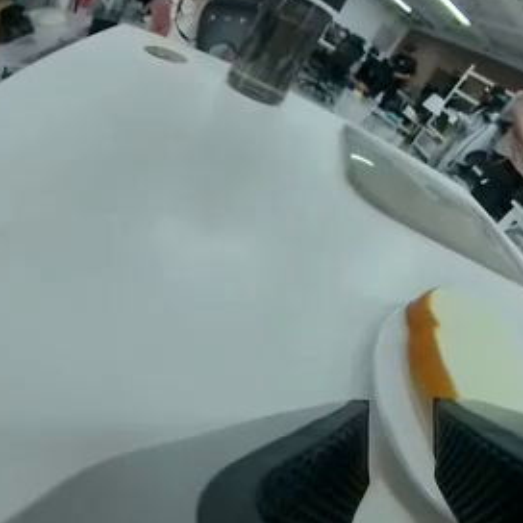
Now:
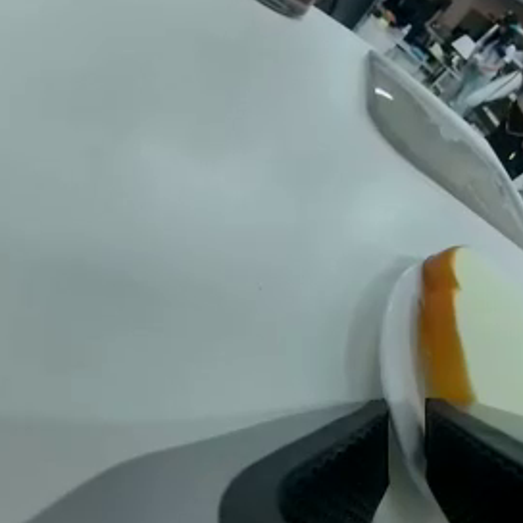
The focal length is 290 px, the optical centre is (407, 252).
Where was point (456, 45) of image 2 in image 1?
[427, 104]
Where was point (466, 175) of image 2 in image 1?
[447, 224]
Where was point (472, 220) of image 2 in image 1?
[459, 262]
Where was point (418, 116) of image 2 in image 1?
[396, 176]
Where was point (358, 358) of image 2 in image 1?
[360, 392]
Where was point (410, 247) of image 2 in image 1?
[399, 294]
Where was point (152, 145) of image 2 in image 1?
[167, 226]
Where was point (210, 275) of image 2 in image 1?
[225, 329]
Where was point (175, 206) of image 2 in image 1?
[192, 275]
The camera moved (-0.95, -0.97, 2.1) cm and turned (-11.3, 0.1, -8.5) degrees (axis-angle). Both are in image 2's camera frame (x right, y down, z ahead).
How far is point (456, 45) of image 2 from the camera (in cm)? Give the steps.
Same point in image 1: (427, 104)
Lens distortion: too large to triangulate
Depth ~ 256.2 cm
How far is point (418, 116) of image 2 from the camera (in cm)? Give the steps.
Same point in image 1: (396, 176)
Lens distortion: too large to triangulate
Depth ~ 36.8 cm
